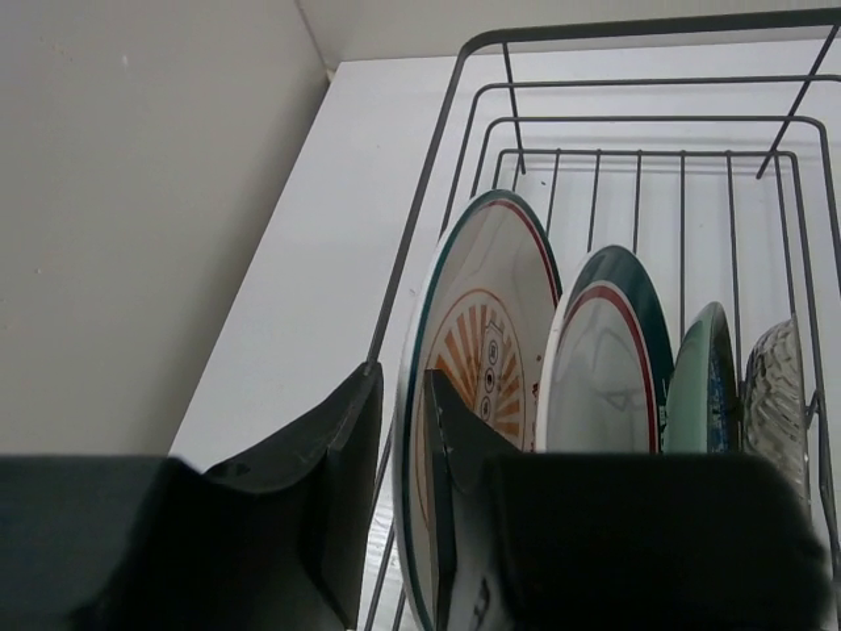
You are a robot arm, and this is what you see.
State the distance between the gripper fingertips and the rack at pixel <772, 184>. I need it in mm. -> Close to 367 mm.
